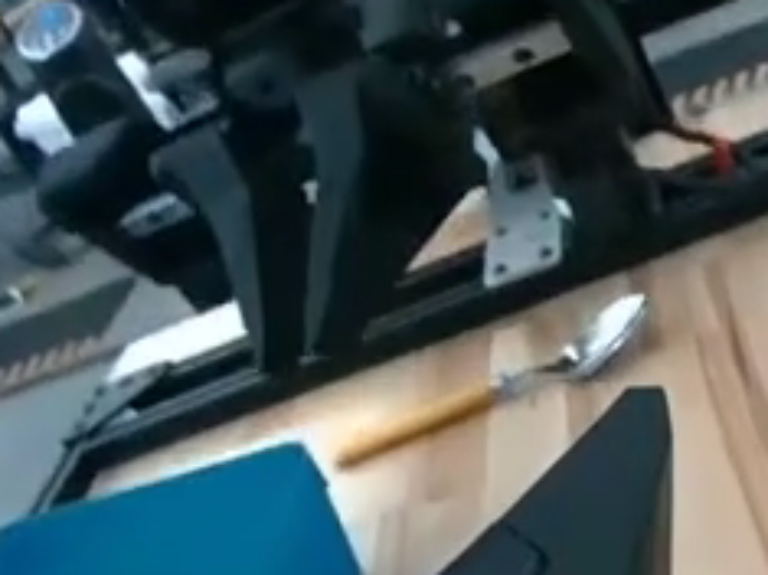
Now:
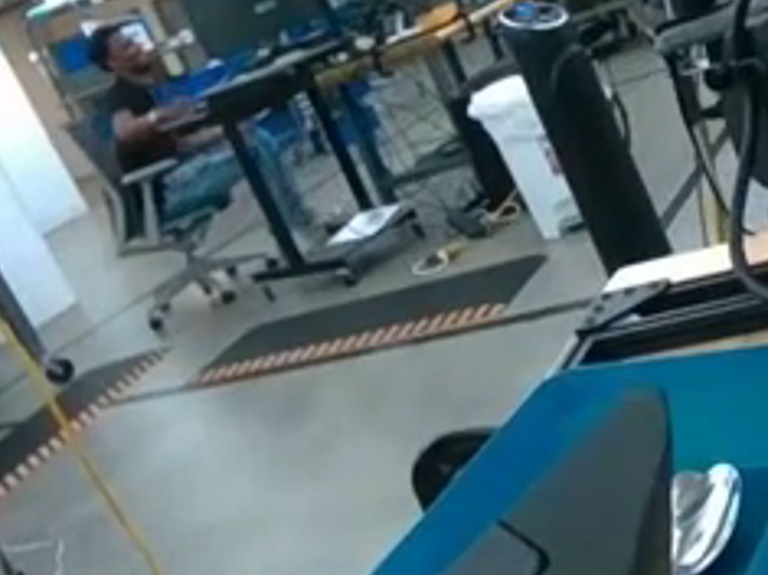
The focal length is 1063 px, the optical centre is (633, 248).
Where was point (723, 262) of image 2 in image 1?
[233, 328]
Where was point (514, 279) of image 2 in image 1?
[105, 308]
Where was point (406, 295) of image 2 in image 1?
out of view
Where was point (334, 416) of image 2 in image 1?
out of view
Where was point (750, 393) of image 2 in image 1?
[216, 513]
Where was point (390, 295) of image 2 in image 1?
out of view
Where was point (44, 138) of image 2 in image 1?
out of view
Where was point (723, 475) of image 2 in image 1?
out of view
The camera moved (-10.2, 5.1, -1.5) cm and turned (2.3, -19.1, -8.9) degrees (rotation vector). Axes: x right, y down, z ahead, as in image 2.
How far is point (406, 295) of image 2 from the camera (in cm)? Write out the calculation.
Same point in image 1: out of view, so can't triangulate
Estimated depth ≈ 408.7 cm
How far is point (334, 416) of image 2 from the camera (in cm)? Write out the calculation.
Same point in image 1: out of view, so can't triangulate
Estimated depth ≈ 326.0 cm
